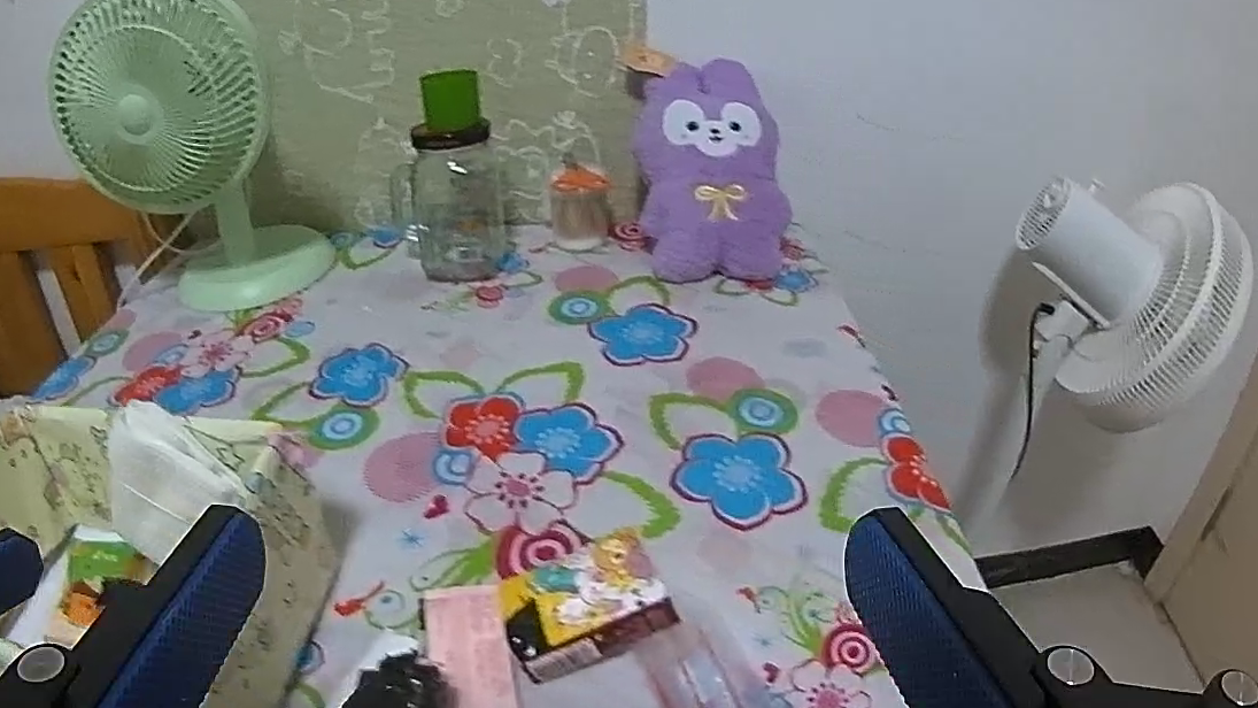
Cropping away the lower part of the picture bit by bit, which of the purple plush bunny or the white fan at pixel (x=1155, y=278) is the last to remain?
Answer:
the purple plush bunny
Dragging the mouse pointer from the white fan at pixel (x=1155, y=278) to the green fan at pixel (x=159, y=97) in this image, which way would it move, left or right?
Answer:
left
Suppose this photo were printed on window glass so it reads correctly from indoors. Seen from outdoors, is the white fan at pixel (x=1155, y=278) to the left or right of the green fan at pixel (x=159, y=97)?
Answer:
left
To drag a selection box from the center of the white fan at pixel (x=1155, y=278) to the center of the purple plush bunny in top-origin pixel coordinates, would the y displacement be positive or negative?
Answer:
negative
